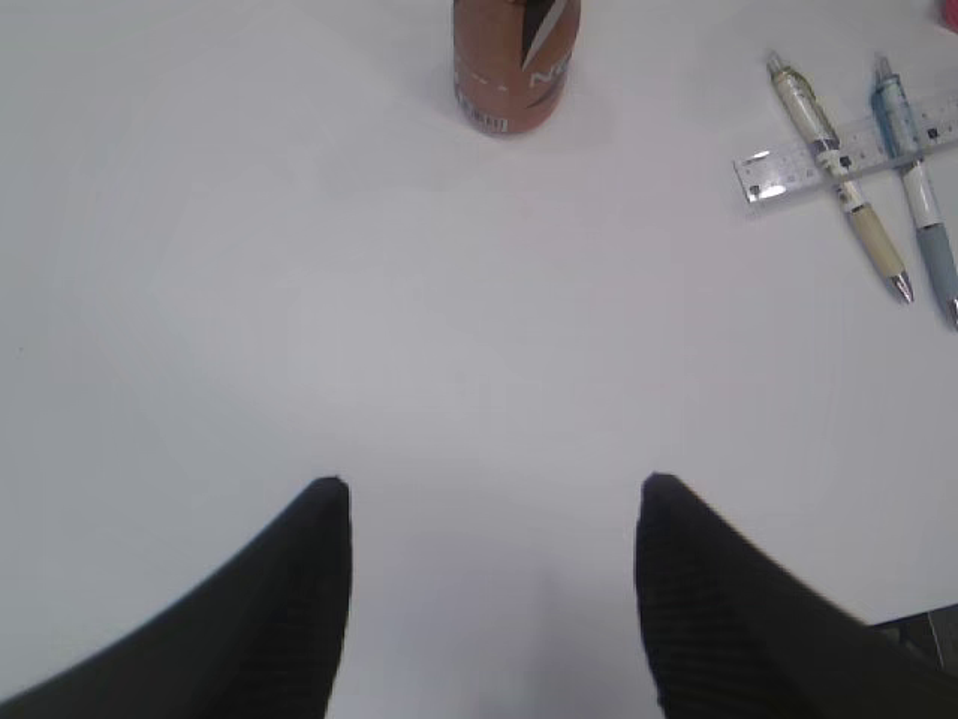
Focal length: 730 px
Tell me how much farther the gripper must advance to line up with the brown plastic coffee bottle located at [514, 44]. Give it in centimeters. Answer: 22.6
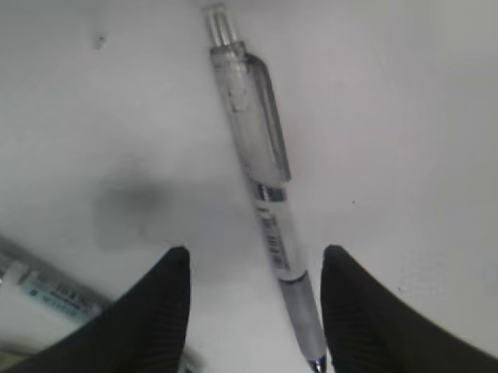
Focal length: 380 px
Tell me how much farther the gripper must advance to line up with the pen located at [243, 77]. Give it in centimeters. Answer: 1.9
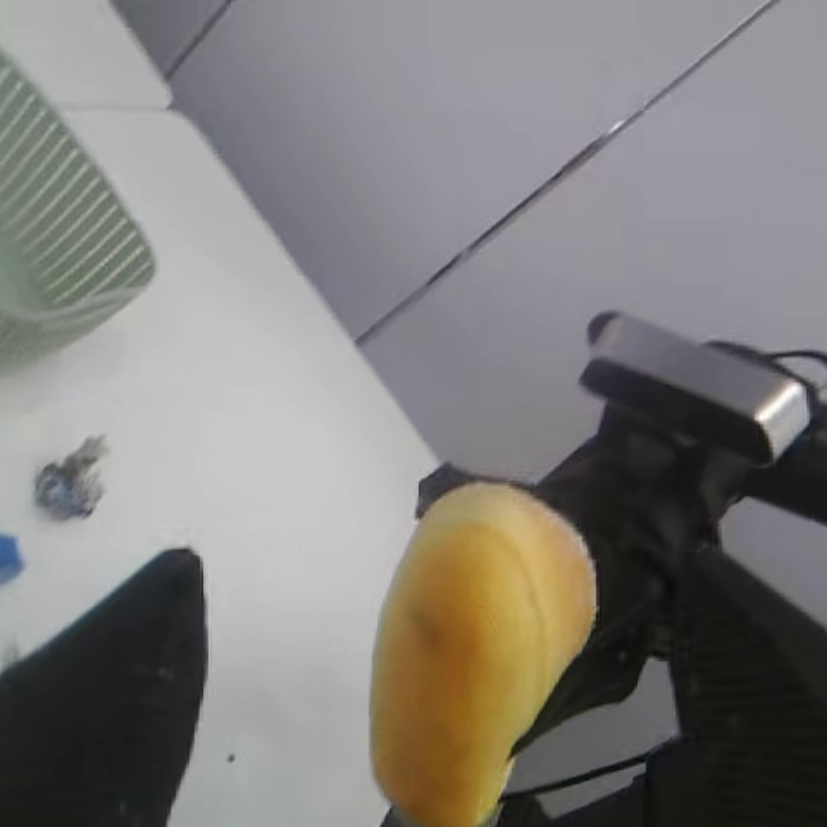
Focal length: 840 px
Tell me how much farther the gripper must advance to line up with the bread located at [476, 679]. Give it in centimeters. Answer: 6.7
